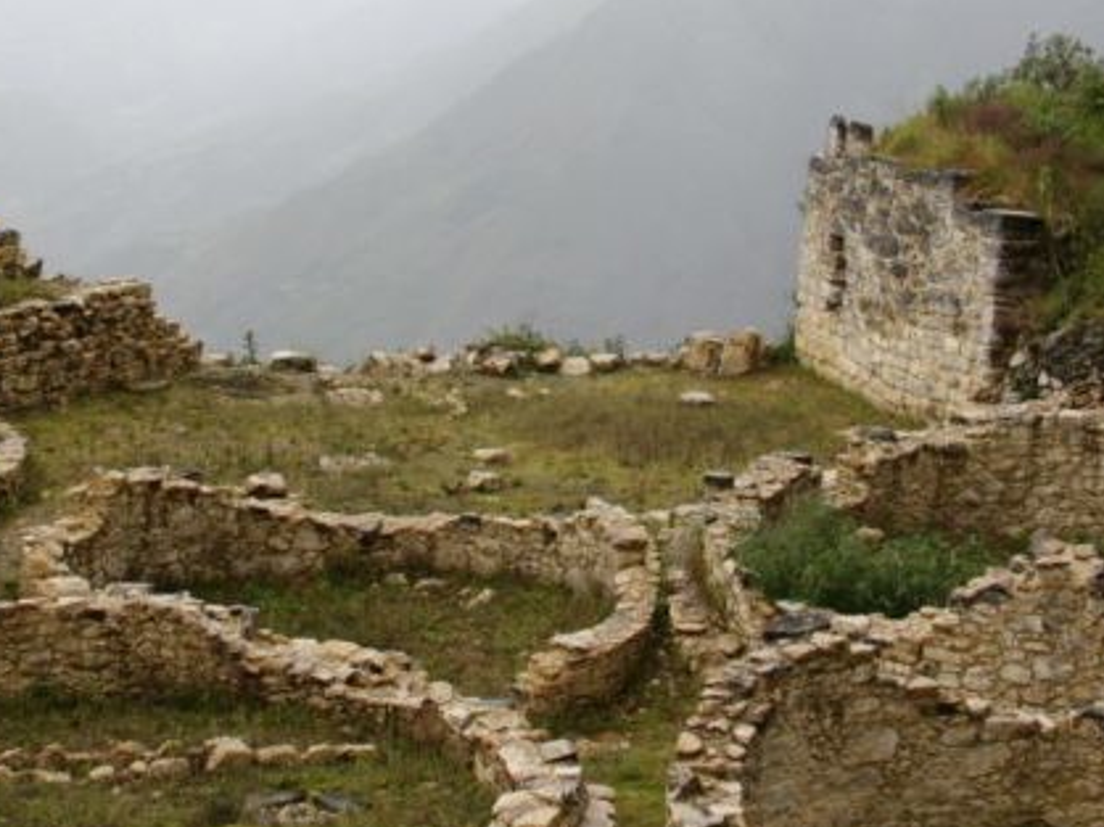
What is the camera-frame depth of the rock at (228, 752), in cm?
932.0
